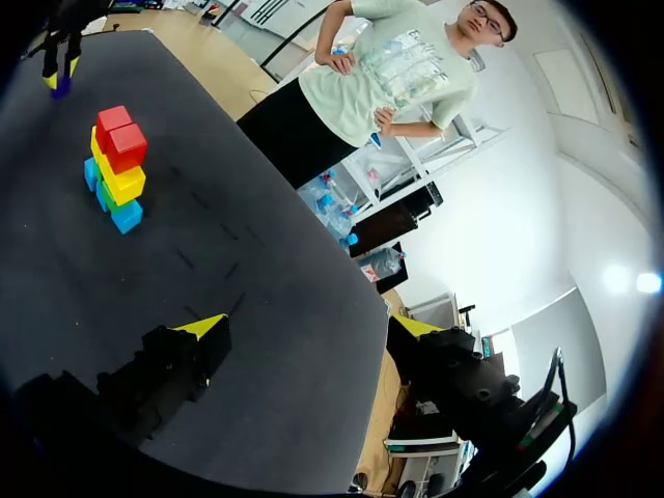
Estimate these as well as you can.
lens-to-spot at pixel [481, 267] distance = 183.6 cm
Euclidean the spot at pixel [287, 187]–the spot at pixel [205, 344] = 42.6 cm
the spot at pixel [208, 340]–the spot at pixel [218, 68] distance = 280.8 cm
greater camera distance (the spot at pixel [218, 68], the spot at pixel [287, 187]) = the spot at pixel [218, 68]
